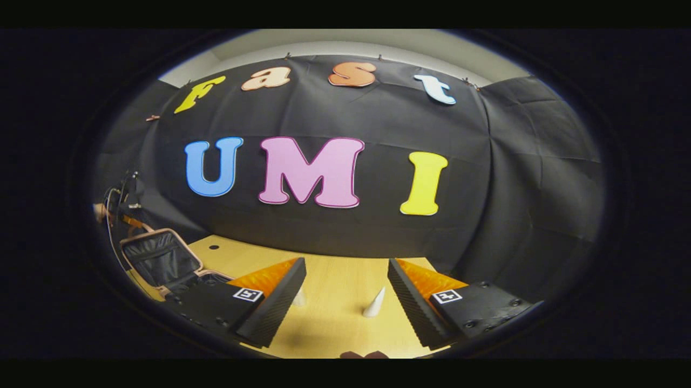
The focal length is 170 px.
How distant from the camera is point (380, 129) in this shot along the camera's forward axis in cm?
53.4

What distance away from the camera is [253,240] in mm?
674

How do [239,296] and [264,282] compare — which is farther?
[264,282]

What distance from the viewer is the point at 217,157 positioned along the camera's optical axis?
51.4cm

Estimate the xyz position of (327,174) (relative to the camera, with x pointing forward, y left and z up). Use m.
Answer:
(0.576, 0.064, 0.131)

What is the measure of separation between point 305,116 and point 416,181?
1.703 feet

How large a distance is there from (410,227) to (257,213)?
0.65 meters

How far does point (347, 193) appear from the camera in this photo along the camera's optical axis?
59.4 cm

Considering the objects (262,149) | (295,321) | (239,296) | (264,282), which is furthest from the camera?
(262,149)

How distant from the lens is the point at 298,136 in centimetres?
54.2

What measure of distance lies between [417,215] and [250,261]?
76.3cm

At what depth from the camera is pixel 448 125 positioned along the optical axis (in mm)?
509

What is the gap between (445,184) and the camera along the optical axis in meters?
0.58

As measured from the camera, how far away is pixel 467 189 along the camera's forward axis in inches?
22.77

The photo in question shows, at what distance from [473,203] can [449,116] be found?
48.3 cm

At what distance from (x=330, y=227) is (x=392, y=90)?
720 mm

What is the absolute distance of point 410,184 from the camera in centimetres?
58.5

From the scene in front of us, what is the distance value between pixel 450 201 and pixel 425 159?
237 mm

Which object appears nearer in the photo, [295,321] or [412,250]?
[295,321]

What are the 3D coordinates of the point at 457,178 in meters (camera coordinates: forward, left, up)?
(0.569, -0.484, 0.140)

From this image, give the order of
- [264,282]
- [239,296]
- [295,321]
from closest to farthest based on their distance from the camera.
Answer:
1. [239,296]
2. [264,282]
3. [295,321]

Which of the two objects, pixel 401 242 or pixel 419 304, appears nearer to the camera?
pixel 419 304

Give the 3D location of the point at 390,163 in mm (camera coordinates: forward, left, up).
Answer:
(566, -162, 183)
